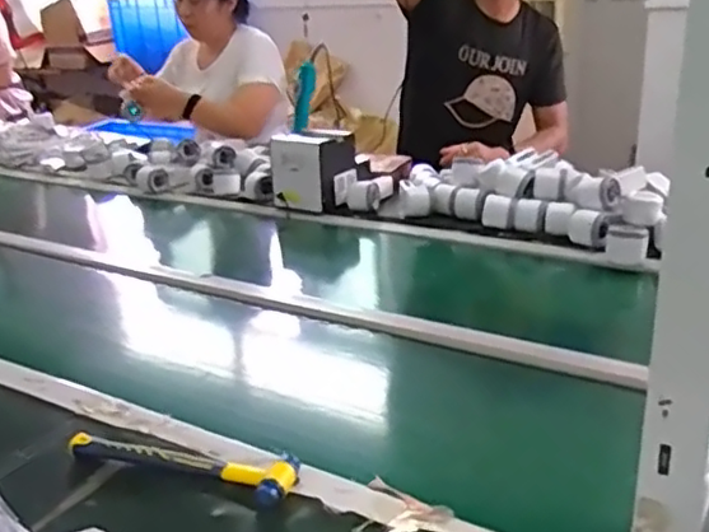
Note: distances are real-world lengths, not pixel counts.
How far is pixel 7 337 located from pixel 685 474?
155.4 centimetres

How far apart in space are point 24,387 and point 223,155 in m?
0.845

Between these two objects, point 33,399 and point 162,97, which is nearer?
point 33,399

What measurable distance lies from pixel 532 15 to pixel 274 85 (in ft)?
2.258

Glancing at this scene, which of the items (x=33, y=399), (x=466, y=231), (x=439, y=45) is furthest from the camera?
(x=439, y=45)

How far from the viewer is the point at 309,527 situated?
2.131ft

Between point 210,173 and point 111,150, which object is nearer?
point 210,173

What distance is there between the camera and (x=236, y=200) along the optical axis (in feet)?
5.292

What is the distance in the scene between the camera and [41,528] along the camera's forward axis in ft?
2.221

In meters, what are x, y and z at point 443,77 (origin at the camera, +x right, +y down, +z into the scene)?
(0.204, -0.434, 1.721)

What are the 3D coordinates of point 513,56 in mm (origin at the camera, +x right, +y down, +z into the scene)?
(376, -496, 1777)

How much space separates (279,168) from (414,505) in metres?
0.922

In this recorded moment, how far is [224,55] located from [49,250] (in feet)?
2.630

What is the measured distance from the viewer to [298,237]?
1.532 metres

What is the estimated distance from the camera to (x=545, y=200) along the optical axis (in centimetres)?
130.2

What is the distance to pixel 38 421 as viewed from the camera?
84.5 cm

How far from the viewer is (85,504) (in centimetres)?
69.7

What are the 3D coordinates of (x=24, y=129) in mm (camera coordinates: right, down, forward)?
(-947, -393, 2132)

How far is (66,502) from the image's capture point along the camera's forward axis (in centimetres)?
70.3

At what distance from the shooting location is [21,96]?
8.513 ft

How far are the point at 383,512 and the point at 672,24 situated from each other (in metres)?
1.292

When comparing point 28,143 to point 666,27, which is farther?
point 28,143

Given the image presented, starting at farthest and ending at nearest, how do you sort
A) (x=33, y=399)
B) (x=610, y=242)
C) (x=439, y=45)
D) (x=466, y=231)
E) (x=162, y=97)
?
(x=162, y=97), (x=439, y=45), (x=466, y=231), (x=610, y=242), (x=33, y=399)
